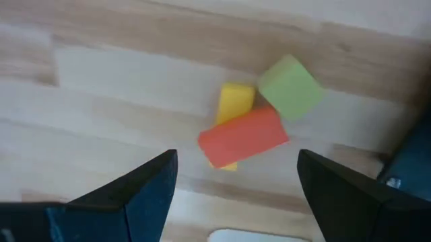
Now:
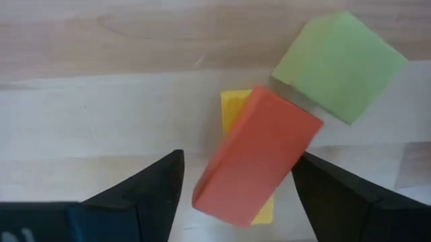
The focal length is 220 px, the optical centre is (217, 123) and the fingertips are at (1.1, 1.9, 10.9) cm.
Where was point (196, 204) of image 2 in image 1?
[200, 143]
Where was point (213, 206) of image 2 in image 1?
[209, 148]
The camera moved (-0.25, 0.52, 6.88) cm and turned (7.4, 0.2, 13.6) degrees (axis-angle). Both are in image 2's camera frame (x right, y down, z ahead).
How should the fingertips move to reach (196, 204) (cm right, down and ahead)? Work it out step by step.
Same point in image 1: (200, 143)
Lens distortion: small
Corrected for the turn = (200, 143) rotated by (-7.4, -0.2, -13.6) degrees = (208, 176)
Shift in y = 176 − 204 = -28 px
Pixels from centre = 176 − 123 = 53 px
Depth = (focal length × move down − pixels from centre × move ahead) / shift = (220 × 0.52 − 53 × 6.88) / (-28) = (114.4 − 364.64) / (-28) = -250.24 / (-28) = 8.9 cm
Right of the camera = (x − centre x) × depth / focal length = (196 − 217) × 8.9 / 220 = -0.8 cm
Down from the camera = (y − centre y) × depth / focal length = (204 − 123) × 8.9 / 220 = 3.3 cm
From the fingertips = (right, down, depth) − fingertips = (-0.8, 3.3, 8.9) − (1.1, 1.9, 10.9) = (-1.9, 1.4, -2.0) cm
Between the fingers? yes
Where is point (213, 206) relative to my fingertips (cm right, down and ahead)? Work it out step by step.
Same point in image 1: (209, 148)
Lens distortion: small
Corrected for the turn = (209, 148) rotated by (-7.4, -0.2, -13.6) degrees = (218, 178)
Shift in y = 178 − 206 = -28 px
Pixels from centre = 178 − 123 = 55 px
Depth = (focal length × move down − pixels from centre × move ahead) / shift = (220 × 0.52 − 55 × 6.88) / (-28) = (114.4 − 378.4) / (-28) = -264 / (-28) = 9.4 cm
Right of the camera = (x − centre x) × depth / focal length = (213 − 217) × 9.4 / 220 = -0.2 cm
Down from the camera = (y − centre y) × depth / focal length = (206 − 123) × 9.4 / 220 = 3.5 cm
From the fingertips = (right, down, depth) − fingertips = (-0.2, 3.5, 9.4) − (1.1, 1.9, 10.9) = (-1.3, 1.6, -1.5) cm
Between the fingers? maybe
